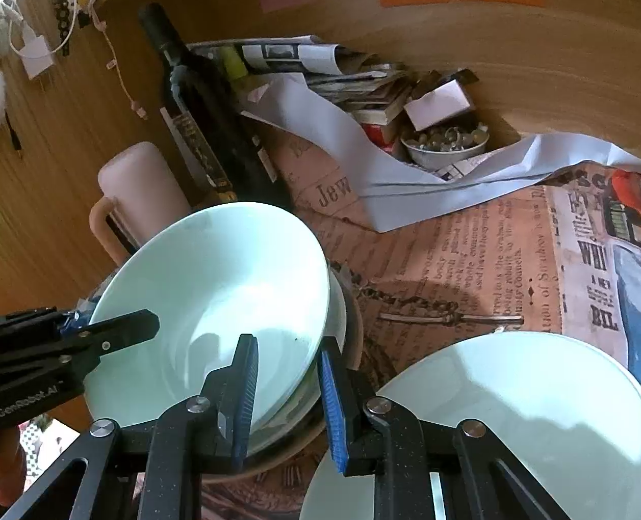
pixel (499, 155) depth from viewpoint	28 cm
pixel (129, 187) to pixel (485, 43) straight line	43 cm
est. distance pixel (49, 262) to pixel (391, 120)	42 cm
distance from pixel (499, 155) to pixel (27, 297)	55 cm
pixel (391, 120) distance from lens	31 cm
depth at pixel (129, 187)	28 cm
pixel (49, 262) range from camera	27 cm
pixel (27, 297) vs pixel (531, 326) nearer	pixel (531, 326)
